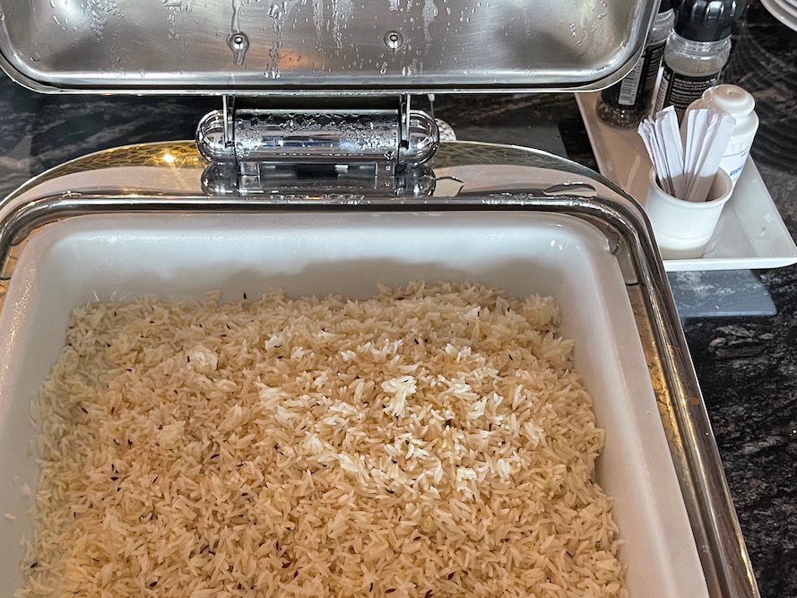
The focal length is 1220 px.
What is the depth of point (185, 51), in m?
0.64
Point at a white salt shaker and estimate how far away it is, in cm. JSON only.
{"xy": [742, 124], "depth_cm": 71.0}
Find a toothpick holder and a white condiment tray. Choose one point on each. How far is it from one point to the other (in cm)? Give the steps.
Toothpick holder: at (686, 218), depth ≈ 69.5 cm
White condiment tray: at (740, 213), depth ≈ 73.4 cm
Difference in the image plane ≈ 4.5 cm
Depth difference = 73.4 - 69.5 = 3.9 cm
Distance = √(difference in the image plane² + depth difference²) = √(4.5² + 3.9²) = 6.0 cm
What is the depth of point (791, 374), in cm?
67.3
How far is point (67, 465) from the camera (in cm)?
61.7
